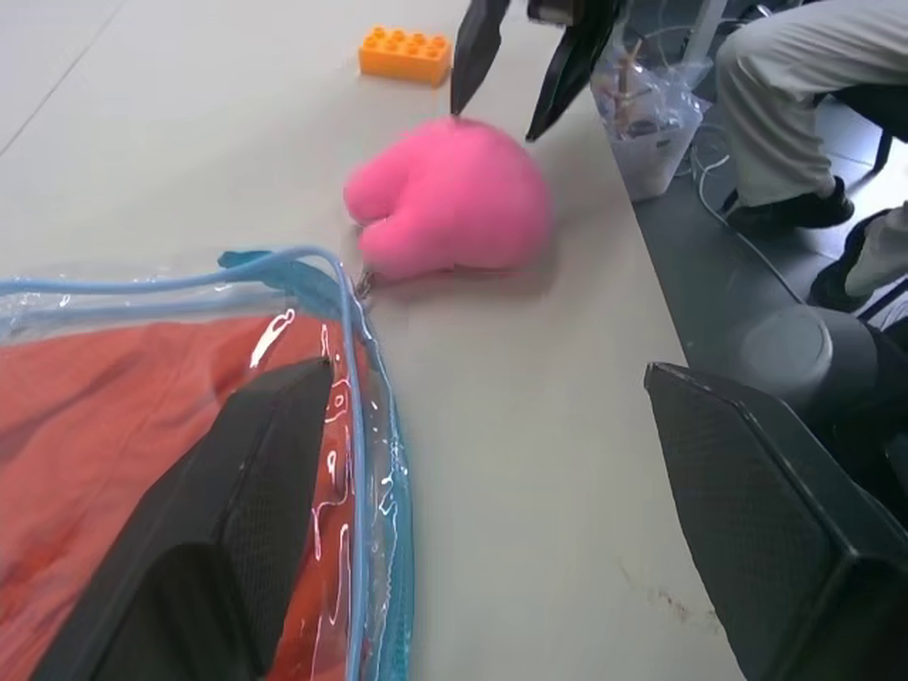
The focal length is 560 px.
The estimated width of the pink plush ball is ten centimetres.
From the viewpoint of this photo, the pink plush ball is twenty-five centimetres away.
